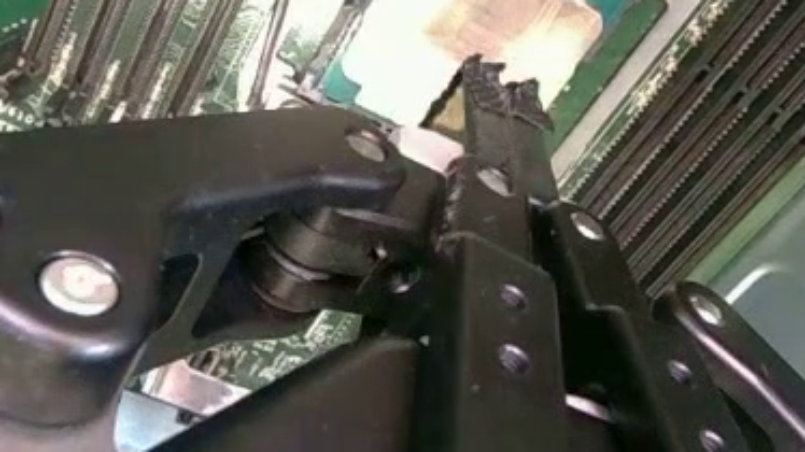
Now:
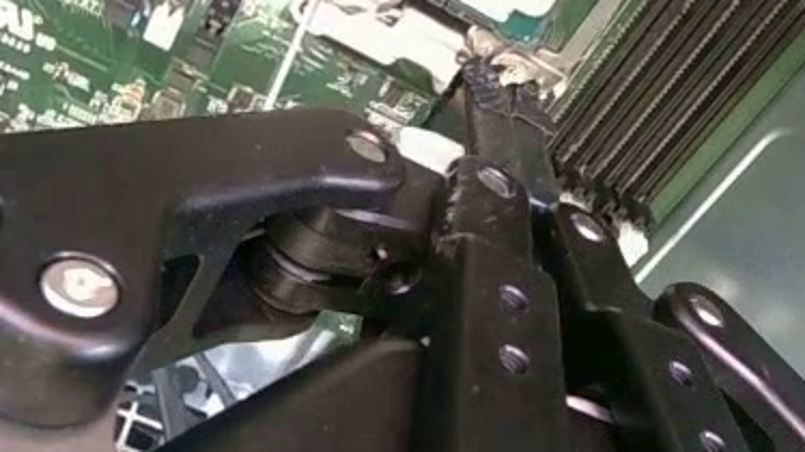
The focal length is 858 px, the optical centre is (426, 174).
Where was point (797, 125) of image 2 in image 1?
[785, 261]
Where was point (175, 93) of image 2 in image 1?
hidden
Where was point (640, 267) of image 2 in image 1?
hidden
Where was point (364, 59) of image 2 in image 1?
hidden
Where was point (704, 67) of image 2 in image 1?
[689, 199]
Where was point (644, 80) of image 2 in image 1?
[623, 212]
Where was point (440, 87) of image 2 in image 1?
hidden
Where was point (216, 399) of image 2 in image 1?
out of view
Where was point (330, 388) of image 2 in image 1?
on the gripper
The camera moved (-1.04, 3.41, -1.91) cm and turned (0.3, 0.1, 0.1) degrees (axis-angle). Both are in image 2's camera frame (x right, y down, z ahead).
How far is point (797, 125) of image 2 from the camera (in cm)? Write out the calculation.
In image 1: (785, 261)
Lens distortion: small
Without the rotation = (785, 261) rotated by (-0.3, -0.1, -0.1) degrees = (784, 265)
Shift in y = 265 - 125 = 140 px
Pixels from centre = 265 - 174 = 91 px
Depth = (focal length * move down - pixels from centre * move ahead) / shift = (858 * 3.41 - 91 * (-1.91)) / 140 = (2925.78 - (-173.81)) / 140 = 3099.59 / 140 = 22.1 cm
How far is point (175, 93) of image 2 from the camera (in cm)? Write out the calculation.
In image 1: hidden, so can't triangulate
Depth by eye ~ 22.7 cm
